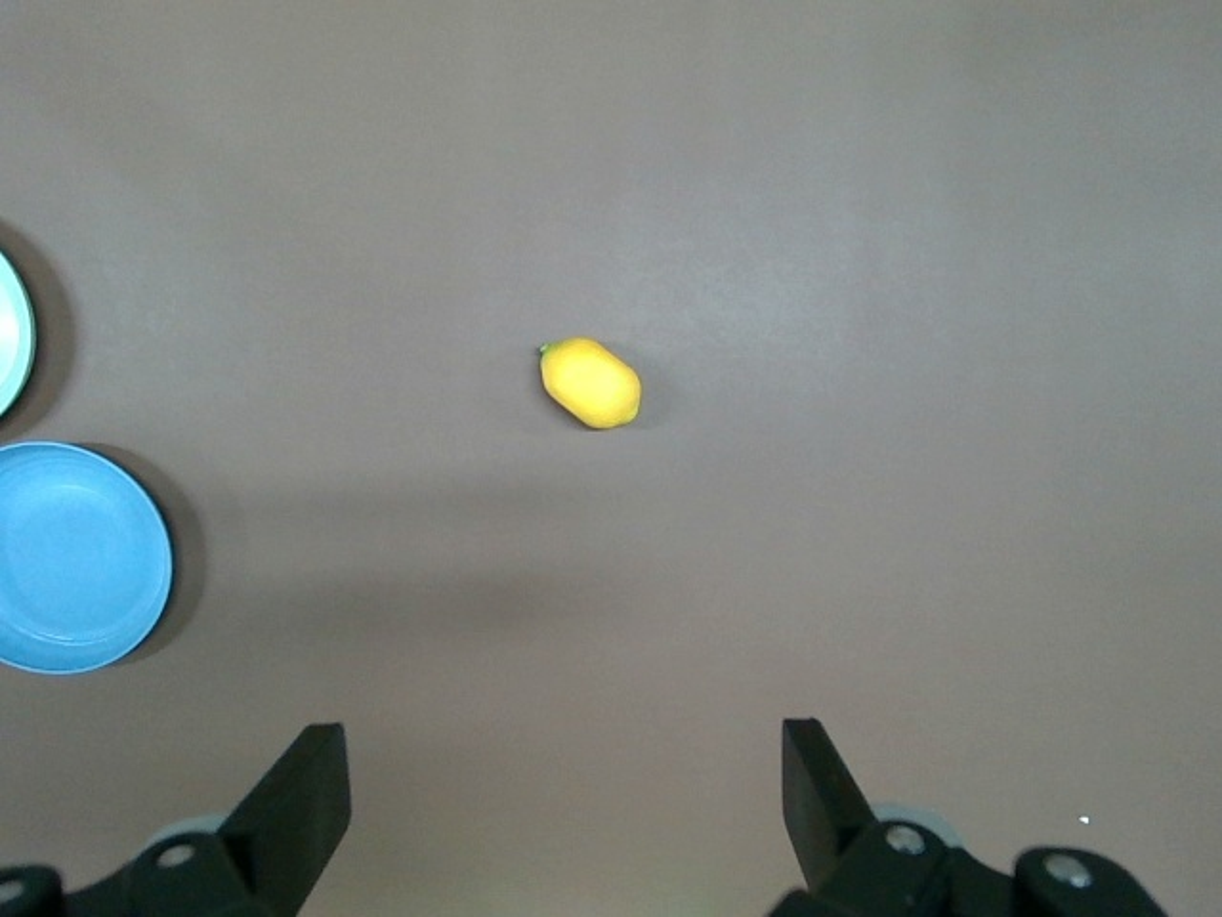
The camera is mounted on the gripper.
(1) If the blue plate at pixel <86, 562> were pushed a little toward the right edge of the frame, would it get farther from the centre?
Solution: no
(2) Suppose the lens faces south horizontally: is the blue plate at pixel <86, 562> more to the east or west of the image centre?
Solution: east
